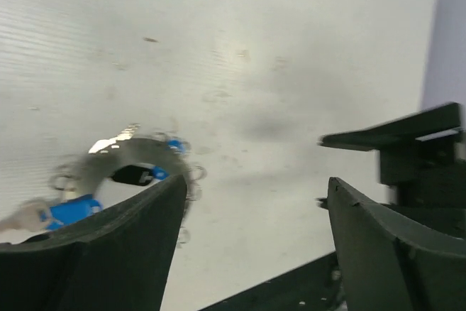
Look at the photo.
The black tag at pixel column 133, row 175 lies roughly 225 millimetres from the fingertips.
